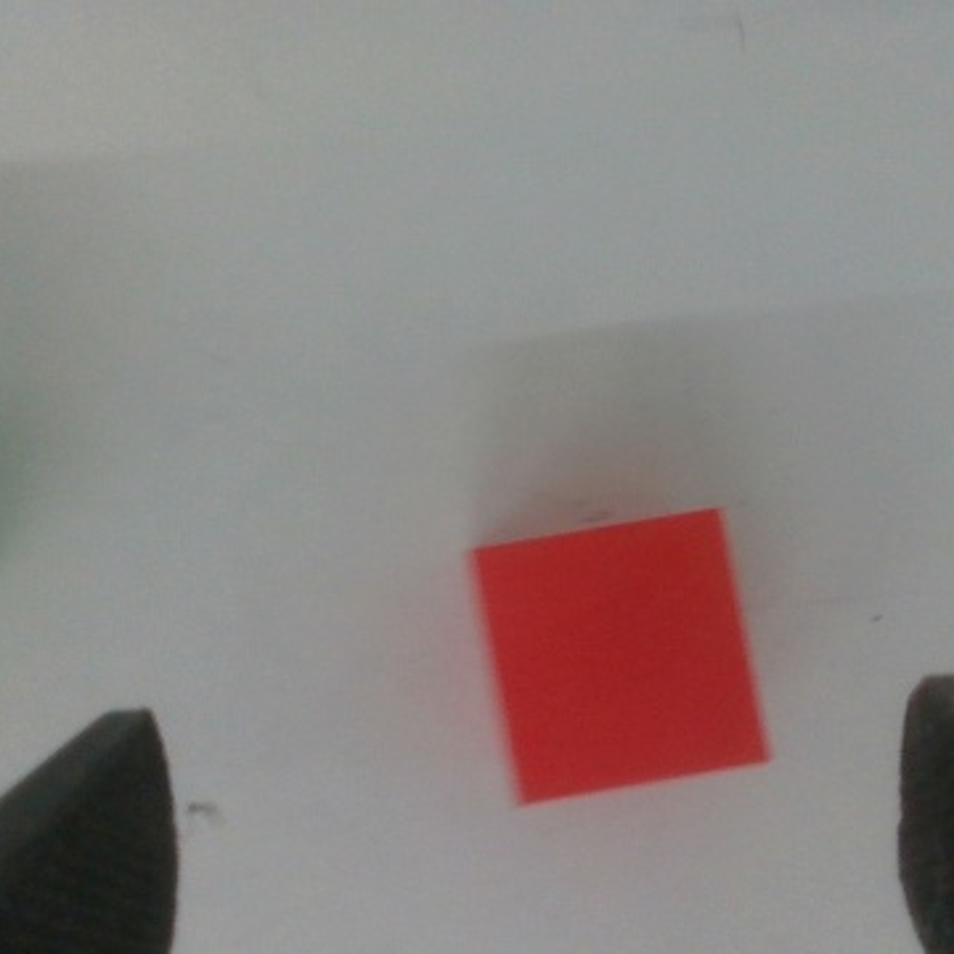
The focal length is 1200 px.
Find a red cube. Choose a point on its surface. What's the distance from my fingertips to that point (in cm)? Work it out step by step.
Where the fingertips would meet: at (553, 790), depth: about 11.9 cm
Red cube: at (618, 653), depth: about 22.4 cm
Ahead = object depth - fingertip depth = 22.4 - 11.9 = 10.5 cm
Right of the fingertips: about 1.6 cm
Down from the fingertips: about 0.2 cm
Total distance = sqrt(ahead^2 + right^2 + down^2) = sqrt(10.5^2 + 1.6^2 + 0.2^2) = 10.6 cm
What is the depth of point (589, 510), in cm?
27.8
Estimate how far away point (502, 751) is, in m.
0.27
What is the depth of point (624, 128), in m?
0.29
